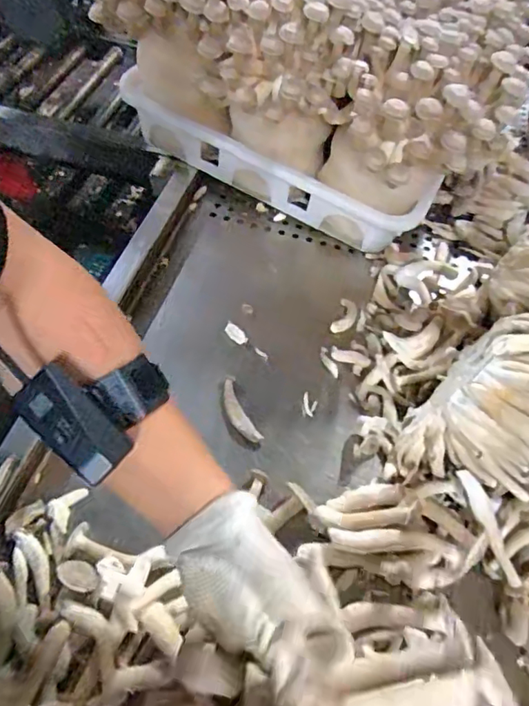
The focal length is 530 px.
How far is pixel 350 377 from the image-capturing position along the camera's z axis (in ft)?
1.974

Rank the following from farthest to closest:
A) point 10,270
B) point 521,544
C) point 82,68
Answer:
point 82,68, point 521,544, point 10,270

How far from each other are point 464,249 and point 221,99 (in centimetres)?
39.1

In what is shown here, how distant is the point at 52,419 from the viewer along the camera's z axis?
1.004ft

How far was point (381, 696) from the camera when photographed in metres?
0.314

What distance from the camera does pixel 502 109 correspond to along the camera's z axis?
47.5 cm

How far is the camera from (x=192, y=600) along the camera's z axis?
0.362 meters

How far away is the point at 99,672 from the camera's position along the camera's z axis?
1.444ft

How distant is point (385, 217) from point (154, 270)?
30.3 centimetres

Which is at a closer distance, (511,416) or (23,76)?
(511,416)

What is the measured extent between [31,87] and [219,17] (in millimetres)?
1972

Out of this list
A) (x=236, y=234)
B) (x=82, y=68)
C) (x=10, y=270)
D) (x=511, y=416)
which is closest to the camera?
(x=10, y=270)

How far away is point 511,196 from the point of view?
0.699 meters

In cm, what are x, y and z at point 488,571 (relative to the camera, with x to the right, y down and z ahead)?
(19.9, 18.8, 49.2)

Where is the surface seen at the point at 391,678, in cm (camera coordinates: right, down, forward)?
(7.1, 17.8, 32.1)

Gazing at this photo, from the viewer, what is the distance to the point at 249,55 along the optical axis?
52.3cm

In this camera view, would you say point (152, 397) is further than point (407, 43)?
No

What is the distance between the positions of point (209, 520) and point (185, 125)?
1.691 ft

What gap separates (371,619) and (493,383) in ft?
0.708

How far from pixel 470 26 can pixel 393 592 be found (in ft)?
1.855

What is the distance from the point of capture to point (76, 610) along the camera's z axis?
1.493 feet

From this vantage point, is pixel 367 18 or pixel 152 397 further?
pixel 367 18

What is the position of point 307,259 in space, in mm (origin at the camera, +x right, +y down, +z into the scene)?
(59, -132, 712)
